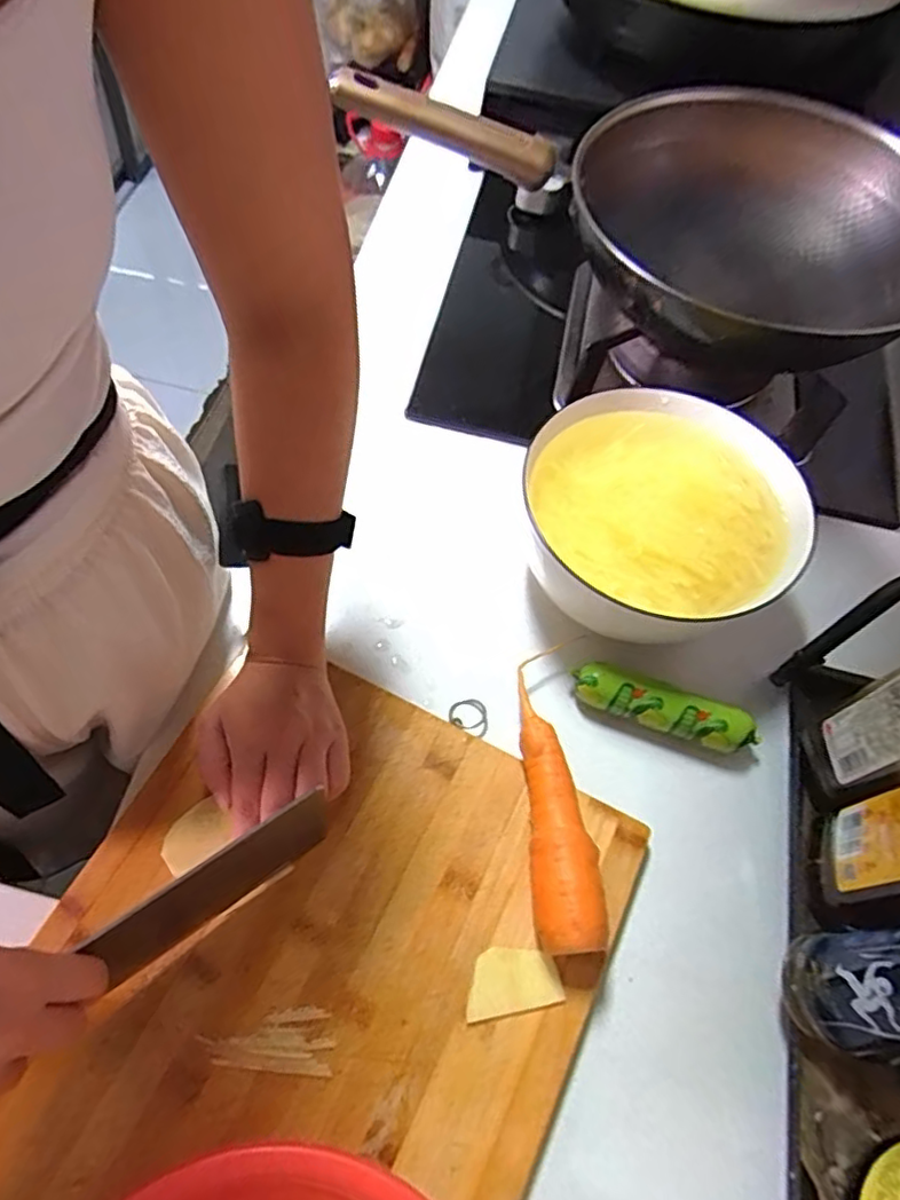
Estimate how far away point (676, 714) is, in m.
0.476
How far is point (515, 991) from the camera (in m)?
0.403
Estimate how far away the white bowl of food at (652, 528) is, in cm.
51.3
